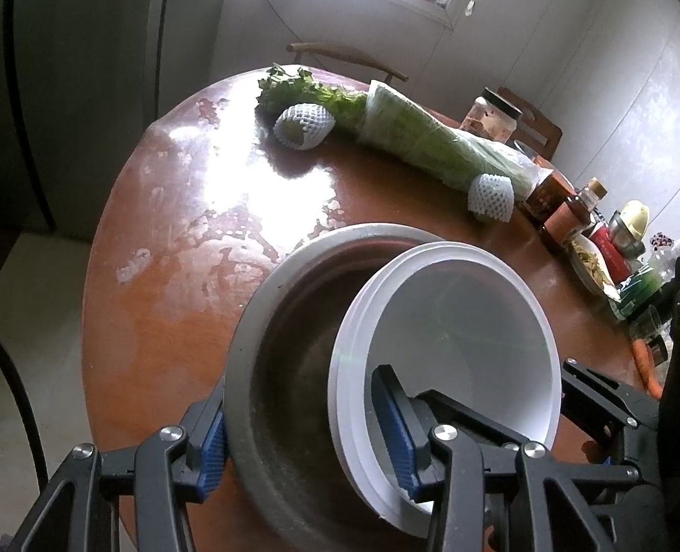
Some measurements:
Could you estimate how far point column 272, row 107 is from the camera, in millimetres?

It's roughly 348 mm from the lens.

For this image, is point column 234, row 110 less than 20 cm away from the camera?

nope

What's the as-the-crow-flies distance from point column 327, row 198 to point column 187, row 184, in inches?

~5.2 in

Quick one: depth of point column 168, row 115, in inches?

Roughly 11.9 in.

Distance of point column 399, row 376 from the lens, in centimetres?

The depth is 13.8 cm.

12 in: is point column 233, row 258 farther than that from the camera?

nope

